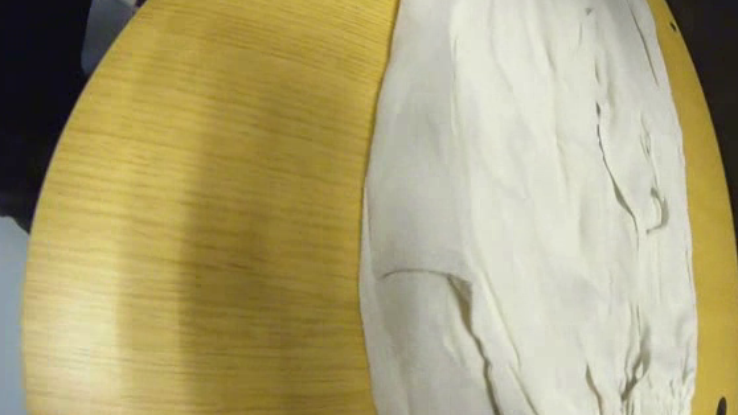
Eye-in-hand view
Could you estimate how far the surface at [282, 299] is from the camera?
136mm

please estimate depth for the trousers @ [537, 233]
195mm

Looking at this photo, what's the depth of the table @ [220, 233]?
132mm

